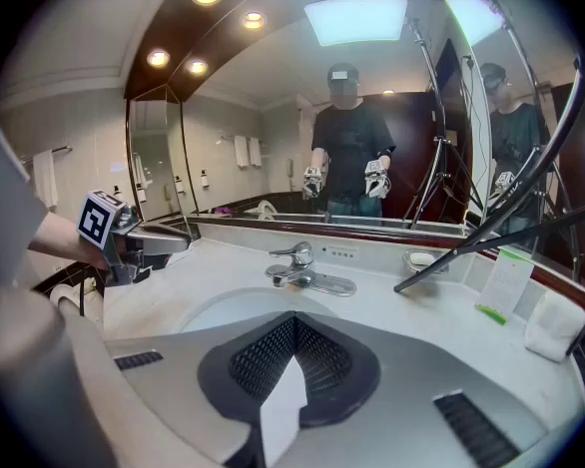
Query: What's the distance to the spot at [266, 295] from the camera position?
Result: approximately 37.9 cm
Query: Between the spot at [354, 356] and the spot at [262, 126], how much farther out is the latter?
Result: approximately 172.3 cm
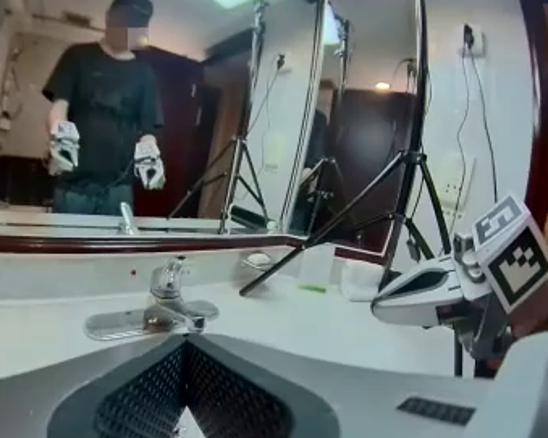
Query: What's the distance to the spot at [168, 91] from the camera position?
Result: approximately 155.5 cm
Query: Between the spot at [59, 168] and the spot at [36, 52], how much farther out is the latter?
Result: approximately 46.9 cm
